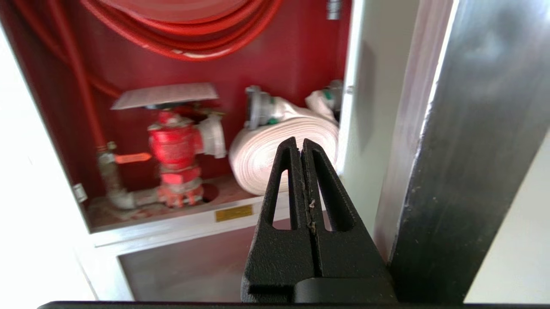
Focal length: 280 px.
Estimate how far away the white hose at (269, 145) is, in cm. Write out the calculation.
Physical size ≈ 28.0 cm
Opposite edges: (230, 162), (333, 119)
Size in the image = √((333 - 230)² + (162 - 119)²) = 112 px
Distance from the camera = focal length · physical size / size in the image = 280 · 28.0 / 112 = 70.0 cm
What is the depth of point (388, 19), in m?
0.475
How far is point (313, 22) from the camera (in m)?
0.695
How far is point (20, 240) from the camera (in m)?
0.766
